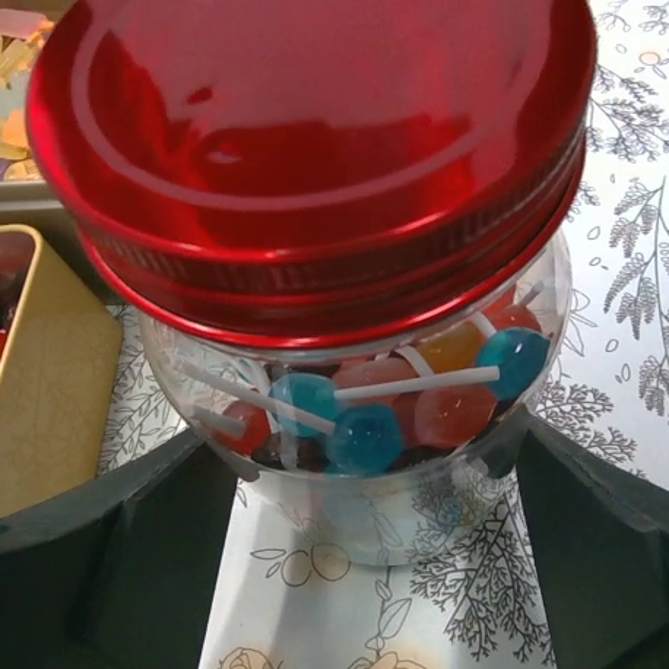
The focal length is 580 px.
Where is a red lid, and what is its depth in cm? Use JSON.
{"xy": [288, 174], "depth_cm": 5.2}
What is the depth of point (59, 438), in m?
0.165
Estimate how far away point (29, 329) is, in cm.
15.5
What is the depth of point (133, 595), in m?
0.086
